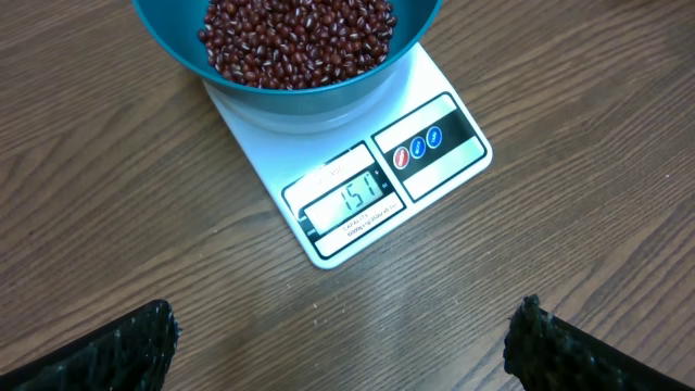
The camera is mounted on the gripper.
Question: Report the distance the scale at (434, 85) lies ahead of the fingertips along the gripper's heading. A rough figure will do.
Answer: About 20cm

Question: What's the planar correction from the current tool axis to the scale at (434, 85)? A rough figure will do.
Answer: Right by 6cm, then up by 3cm

